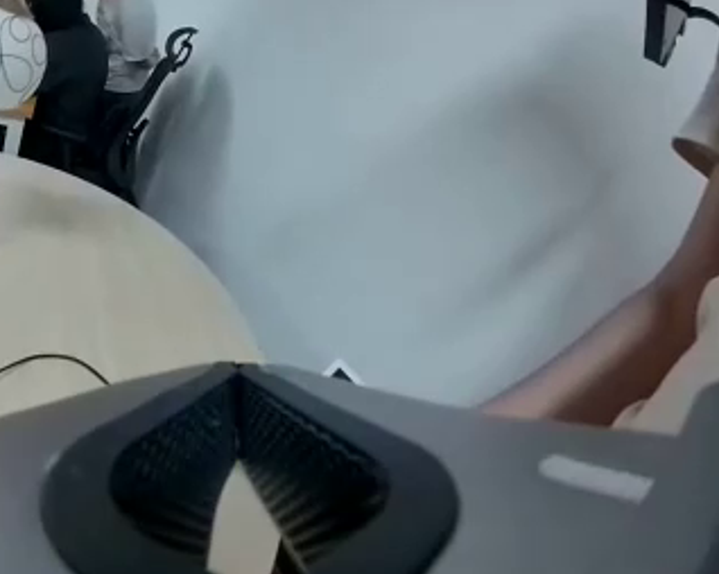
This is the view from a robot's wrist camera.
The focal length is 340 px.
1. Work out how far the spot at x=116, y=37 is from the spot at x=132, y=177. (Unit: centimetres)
69.3 cm
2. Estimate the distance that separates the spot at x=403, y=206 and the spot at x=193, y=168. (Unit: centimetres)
100.8 cm
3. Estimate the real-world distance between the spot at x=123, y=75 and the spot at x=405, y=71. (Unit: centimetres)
132.4 cm
